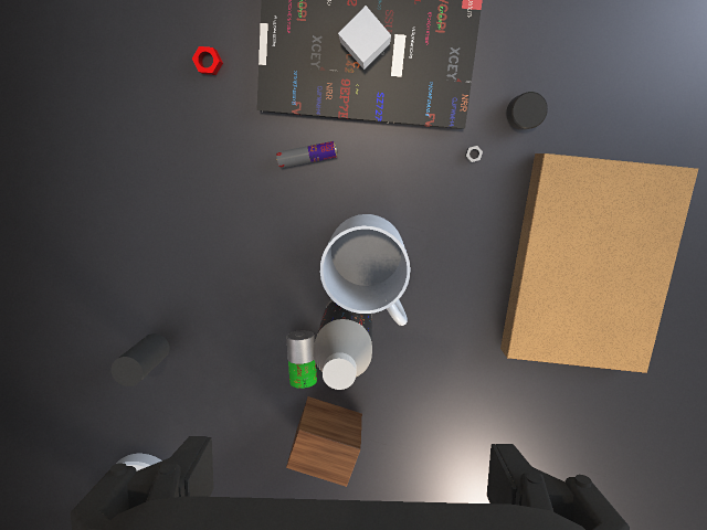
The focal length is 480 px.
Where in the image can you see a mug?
[367, 266]

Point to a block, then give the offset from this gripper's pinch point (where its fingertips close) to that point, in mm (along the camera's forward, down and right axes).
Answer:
[326,442], offset (359, 125, -29)

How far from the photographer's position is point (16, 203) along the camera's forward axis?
0.564m

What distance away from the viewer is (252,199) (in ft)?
1.813

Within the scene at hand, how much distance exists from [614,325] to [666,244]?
0.337 ft

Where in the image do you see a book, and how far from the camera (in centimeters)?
(390, 83), 50.4 centimeters

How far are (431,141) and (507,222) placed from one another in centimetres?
12.7

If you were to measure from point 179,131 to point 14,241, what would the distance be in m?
0.247

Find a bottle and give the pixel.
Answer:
(343, 346)

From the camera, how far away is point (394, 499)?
63.2 centimetres

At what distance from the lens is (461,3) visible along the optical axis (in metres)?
0.484

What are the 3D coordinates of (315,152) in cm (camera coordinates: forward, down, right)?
(52.0, -12.3, -4.2)

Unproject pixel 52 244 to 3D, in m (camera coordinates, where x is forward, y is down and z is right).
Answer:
(0.574, -0.025, -0.363)

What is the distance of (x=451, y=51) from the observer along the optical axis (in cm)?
49.4

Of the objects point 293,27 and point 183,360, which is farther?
point 183,360

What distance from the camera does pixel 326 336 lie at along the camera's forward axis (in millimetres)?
459

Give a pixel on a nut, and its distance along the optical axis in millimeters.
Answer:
(478, 154), 526 millimeters

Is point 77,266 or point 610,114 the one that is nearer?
point 610,114

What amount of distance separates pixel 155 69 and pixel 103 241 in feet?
0.687

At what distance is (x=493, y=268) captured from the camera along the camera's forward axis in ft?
1.835

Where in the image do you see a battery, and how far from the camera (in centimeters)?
(301, 359), 55.8 centimeters

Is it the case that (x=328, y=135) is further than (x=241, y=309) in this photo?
No

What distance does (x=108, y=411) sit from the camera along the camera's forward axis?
0.620 metres
